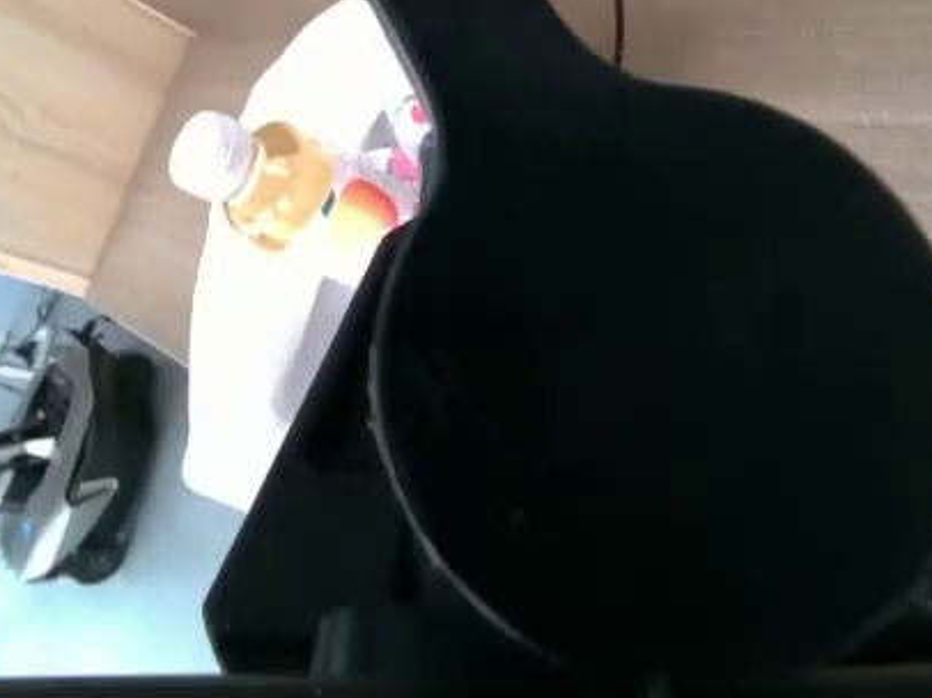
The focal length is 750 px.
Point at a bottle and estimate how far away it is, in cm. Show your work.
Location: (260, 171)
Opposite edges: (186, 127), (318, 215)
Apparent size = √((318 - 186)² + (215 - 127)²) = 159 px
Real size ≈ 7.5 cm
Distance = focal length × real size / apparent size = 750 × 7.5 / 159 = 35.4 cm
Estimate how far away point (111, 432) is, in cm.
190.8
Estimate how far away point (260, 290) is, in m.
0.56
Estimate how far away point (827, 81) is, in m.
0.38
